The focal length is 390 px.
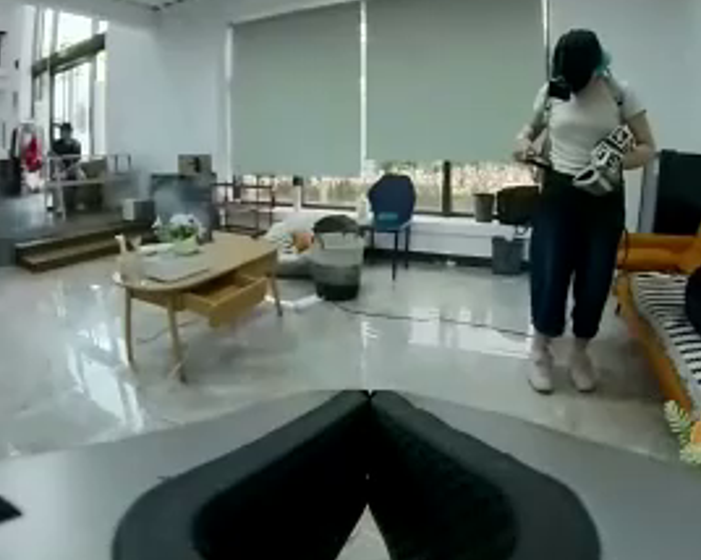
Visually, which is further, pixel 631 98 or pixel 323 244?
pixel 323 244

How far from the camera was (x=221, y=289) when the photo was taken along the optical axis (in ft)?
6.415

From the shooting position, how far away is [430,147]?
3383 millimetres

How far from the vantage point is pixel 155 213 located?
167.90 inches

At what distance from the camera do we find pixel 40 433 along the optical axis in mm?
1362

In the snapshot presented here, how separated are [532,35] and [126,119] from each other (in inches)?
199.95

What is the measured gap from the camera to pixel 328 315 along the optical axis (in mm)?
2521

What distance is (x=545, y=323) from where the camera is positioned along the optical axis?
1.566 meters

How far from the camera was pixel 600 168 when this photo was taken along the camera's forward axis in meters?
1.188

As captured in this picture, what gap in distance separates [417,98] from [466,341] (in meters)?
2.291

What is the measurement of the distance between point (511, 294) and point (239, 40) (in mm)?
3882

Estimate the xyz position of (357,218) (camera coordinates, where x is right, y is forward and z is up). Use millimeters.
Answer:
(60, 3699, 575)

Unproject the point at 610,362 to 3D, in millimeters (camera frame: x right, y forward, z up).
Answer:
(1272, 1772, -455)

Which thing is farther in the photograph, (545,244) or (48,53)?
(48,53)

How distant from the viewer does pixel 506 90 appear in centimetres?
293.3

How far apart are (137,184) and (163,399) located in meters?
4.213

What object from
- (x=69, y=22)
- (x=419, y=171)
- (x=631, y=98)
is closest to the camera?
(x=631, y=98)

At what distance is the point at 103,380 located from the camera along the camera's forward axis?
5.768 feet

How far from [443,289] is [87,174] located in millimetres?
4630

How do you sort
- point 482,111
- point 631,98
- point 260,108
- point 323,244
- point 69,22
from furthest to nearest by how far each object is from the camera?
point 69,22 → point 260,108 → point 482,111 → point 323,244 → point 631,98

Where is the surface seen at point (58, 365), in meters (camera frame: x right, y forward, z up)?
(-1.488, 1.840, -0.490)

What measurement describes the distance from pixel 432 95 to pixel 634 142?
2330 millimetres

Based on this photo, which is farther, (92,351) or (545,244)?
(92,351)
